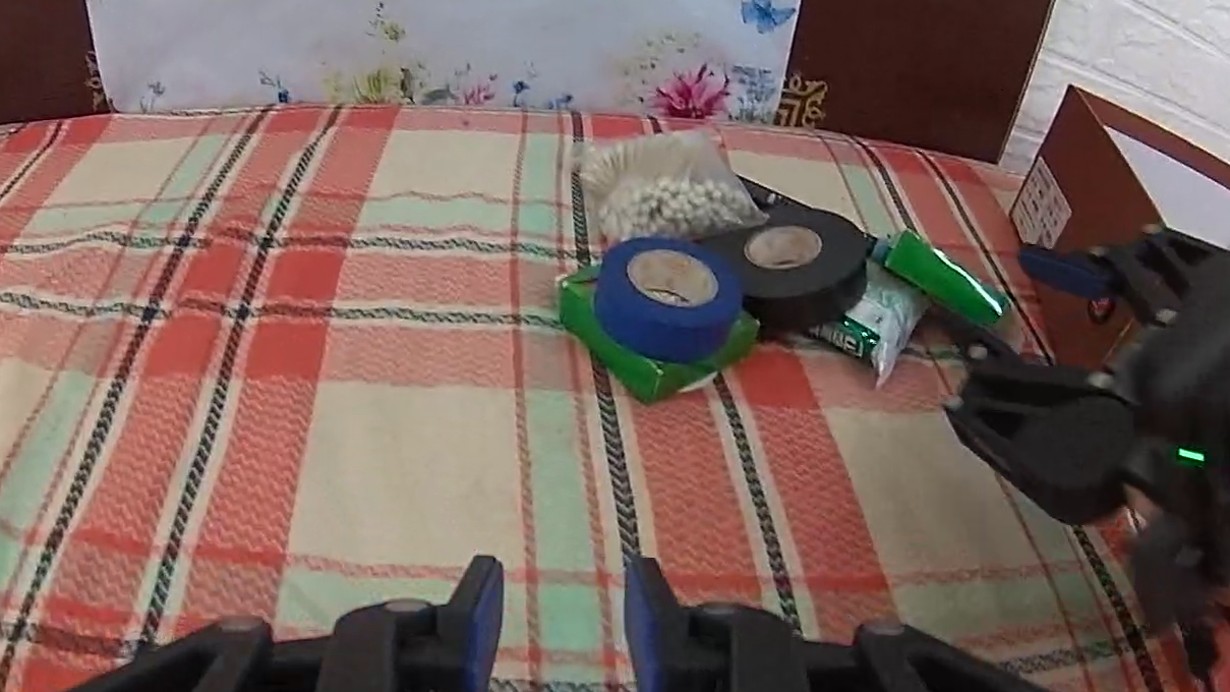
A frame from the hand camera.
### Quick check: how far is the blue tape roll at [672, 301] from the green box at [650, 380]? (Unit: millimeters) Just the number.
30

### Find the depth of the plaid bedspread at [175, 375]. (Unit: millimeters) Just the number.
272

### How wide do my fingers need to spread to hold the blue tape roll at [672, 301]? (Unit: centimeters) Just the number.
5.4

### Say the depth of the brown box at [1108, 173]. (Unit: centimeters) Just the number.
30.7

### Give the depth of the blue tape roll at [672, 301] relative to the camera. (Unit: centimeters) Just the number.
27.5

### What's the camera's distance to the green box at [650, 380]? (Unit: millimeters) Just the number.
281

